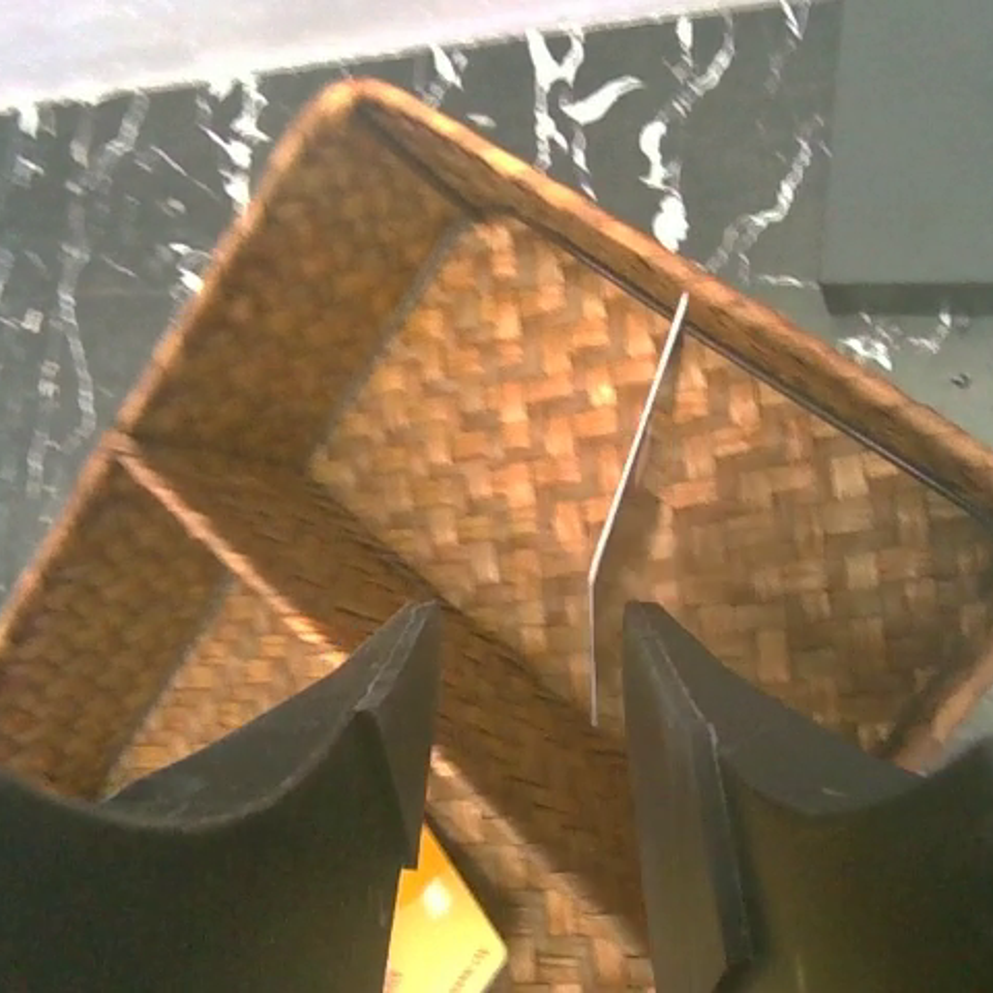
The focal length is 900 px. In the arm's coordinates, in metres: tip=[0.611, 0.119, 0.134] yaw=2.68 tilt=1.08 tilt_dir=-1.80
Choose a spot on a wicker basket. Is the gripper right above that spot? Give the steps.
Wicker basket: pixel (360, 460)
Going straight down, the gripper lands at: (683, 629)
Offset right in the picture ≈ -0.101 m
Offset up in the picture ≈ 0.055 m
Picture right, in the arm's axes = (cos(yaw), sin(yaw)) = (cos(2.68), sin(2.68)) = (-0.895, 0.445)
Picture up, in the arm's axes = (-sin(yaw), cos(yaw)) = (-0.445, -0.895)
Move = offset right * picture right + offset up * picture up = -0.101 * (-0.895, 0.445) + 0.055 * (-0.445, -0.895) = (0.066, -0.094) m
Target = tip + move = (0.611, 0.119) + (0.066, -0.094) = (0.677, 0.025) m
Length of the move = sqrt(0.066^2 + (-0.094)^2) = 0.115 m
Lined up (within 0.02 m)? 0.115 >= 0.02, so no
